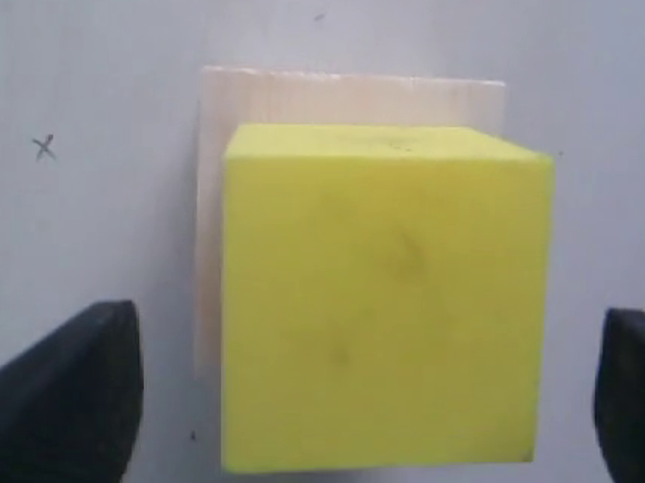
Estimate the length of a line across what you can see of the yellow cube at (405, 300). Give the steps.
Real size ≈ 5.9 cm
Edge pixels: (223, 297), (543, 303)
Apparent size = sqrt((543 - 223)^2 + (303 - 297)^2) = 320 px
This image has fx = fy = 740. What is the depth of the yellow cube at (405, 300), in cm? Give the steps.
Depth = focal length * real size / apparent size = 740 * 5.9 / 320 = 13.6 cm
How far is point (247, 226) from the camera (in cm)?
13.1
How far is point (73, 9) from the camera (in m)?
0.254
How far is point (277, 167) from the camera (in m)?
0.130
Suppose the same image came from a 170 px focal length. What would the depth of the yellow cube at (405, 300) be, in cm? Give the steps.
Depth = focal length * real size / apparent size = 170 * 5.9 / 320 = 3.1 cm
